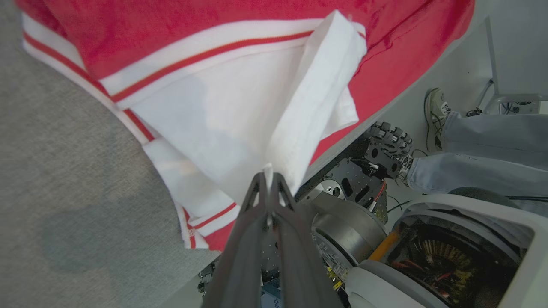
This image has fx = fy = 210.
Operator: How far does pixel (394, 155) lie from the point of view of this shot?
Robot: Roughly 21.9 inches.
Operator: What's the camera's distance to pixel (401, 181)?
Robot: Roughly 33.2 inches.
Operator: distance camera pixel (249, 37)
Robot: Roughly 5.1 inches.
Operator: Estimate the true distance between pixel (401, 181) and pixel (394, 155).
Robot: Roughly 14.5 inches.
